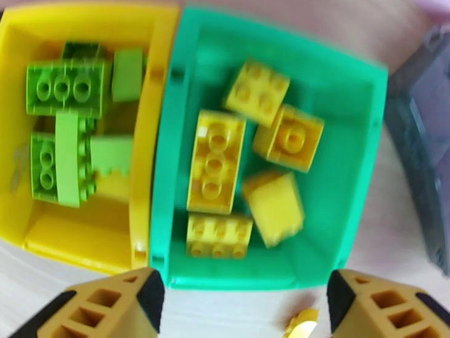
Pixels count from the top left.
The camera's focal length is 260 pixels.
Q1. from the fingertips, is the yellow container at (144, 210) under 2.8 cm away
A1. no

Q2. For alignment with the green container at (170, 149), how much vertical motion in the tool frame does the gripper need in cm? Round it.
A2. Should be 4 cm up.

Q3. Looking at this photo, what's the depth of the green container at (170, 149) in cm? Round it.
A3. Approximately 11 cm.

